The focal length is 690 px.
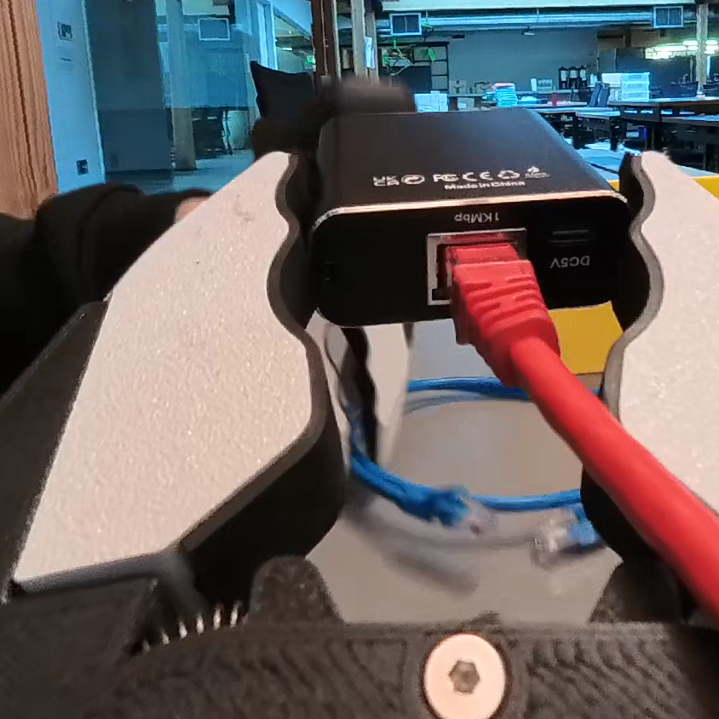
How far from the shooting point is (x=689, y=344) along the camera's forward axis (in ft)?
0.264

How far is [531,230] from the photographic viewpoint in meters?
0.104

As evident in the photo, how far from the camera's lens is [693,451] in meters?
0.071

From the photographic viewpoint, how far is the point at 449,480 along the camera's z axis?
0.345 m

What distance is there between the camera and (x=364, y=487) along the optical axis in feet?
1.139

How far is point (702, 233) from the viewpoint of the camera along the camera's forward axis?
0.095 metres

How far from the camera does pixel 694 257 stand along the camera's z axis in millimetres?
91
